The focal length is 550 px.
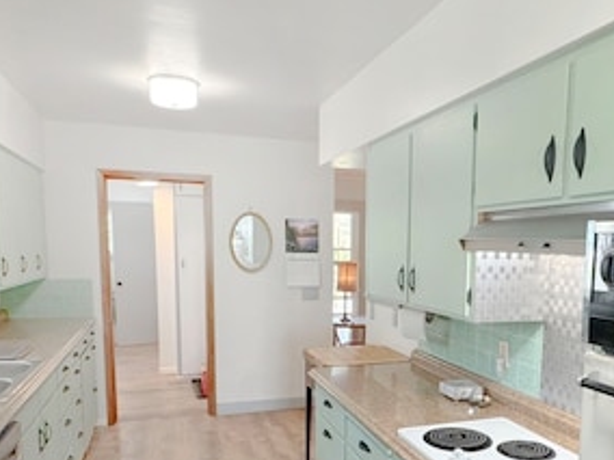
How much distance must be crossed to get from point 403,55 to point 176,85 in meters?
1.37

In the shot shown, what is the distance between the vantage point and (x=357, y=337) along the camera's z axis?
6.17 m

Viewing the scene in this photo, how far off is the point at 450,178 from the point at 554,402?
3.12 feet

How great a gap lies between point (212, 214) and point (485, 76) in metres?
3.44

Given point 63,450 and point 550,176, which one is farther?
point 63,450

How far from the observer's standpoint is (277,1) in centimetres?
237

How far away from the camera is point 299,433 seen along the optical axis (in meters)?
4.39

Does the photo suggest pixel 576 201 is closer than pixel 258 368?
Yes

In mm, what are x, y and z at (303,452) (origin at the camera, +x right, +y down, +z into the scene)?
(-11, 1636, 3857)

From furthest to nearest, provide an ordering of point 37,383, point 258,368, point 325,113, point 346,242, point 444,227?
1. point 346,242
2. point 258,368
3. point 325,113
4. point 37,383
5. point 444,227

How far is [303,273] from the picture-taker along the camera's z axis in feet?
16.8

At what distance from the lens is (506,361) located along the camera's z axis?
88.3 inches

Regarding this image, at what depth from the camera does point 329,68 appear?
3117 mm

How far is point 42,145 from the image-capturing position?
15.3ft

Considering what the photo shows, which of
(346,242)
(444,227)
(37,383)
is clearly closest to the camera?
(444,227)

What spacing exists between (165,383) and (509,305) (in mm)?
4906

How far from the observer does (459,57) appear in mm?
2085

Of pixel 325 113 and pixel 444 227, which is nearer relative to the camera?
pixel 444 227

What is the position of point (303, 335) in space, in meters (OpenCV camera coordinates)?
(0.00, 1.02, 5.13)

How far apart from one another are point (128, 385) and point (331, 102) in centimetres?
403

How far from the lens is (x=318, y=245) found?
17.0 feet

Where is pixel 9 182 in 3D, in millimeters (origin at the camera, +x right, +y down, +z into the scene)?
(-1789, -243, 3758)

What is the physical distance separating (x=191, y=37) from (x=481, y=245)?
1.74 metres
